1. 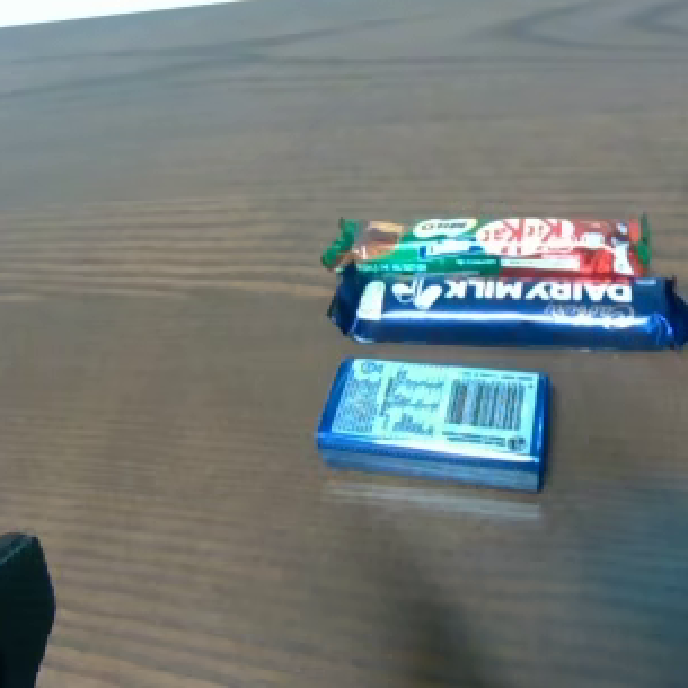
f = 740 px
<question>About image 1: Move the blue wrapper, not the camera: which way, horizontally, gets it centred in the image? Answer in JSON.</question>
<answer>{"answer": "left"}</answer>
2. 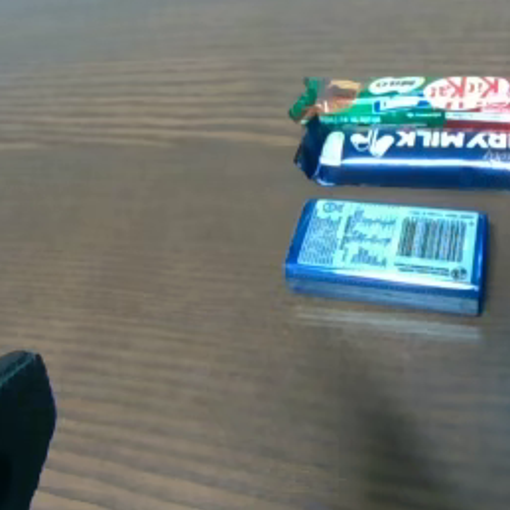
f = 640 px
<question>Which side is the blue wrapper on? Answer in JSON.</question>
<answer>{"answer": "right"}</answer>
